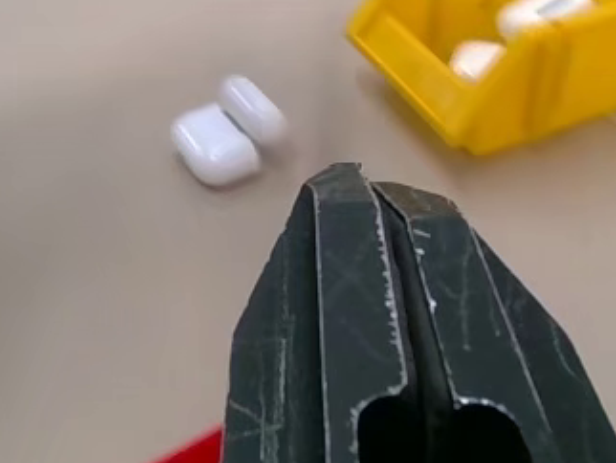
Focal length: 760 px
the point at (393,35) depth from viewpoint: 40.2 centimeters
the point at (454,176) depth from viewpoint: 37.5 centimeters
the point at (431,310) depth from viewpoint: 6.6 centimeters
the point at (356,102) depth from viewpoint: 42.2 centimeters
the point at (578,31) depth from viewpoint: 36.0 centimeters
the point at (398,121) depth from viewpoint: 40.8 centimeters
